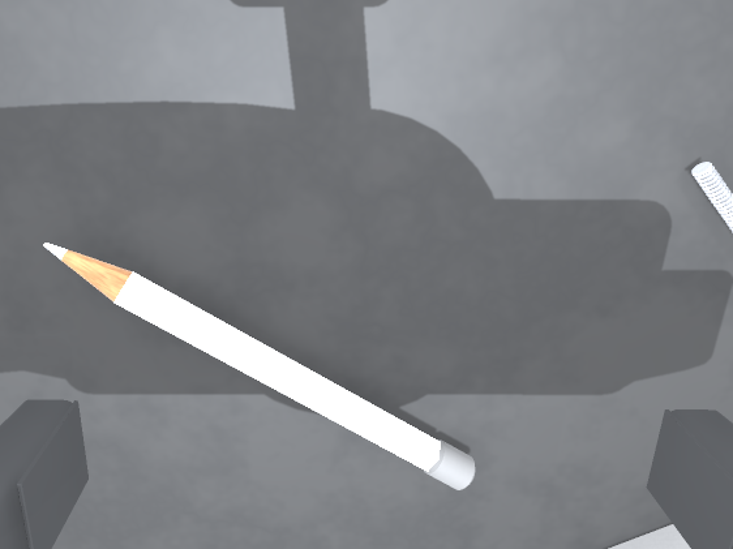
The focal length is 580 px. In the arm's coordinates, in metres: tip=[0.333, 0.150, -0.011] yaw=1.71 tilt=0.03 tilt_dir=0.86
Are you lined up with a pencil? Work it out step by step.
Pencil: pixel (271, 368)
Going straight down, the gripper lands at: (356, 363)
Gap right in the image ~ -0.020 m
Gap up in the image ~ 0.004 m
Image right, in the arm's axes = (cos(yaw), sin(yaw)) = (cos(1.71), sin(1.71)) = (-0.139, 0.990)
Image up, in the arm's axes = (-sin(yaw), cos(yaw)) = (-0.990, -0.139)
Move = gap right * image right + gap up * image up = -0.020 * (-0.139, 0.990) + 0.004 * (-0.990, -0.139) = (-0.001, -0.020) m
New position = tip + move = (0.333, 0.150) + (-0.001, -0.020) = (0.332, 0.130) m
Length of the move = sqrt((-0.001)**2 + (-0.020)**2) = 0.02002 m
Lined up (within 0.02 m)? 0.02002 >= 0.02, so no
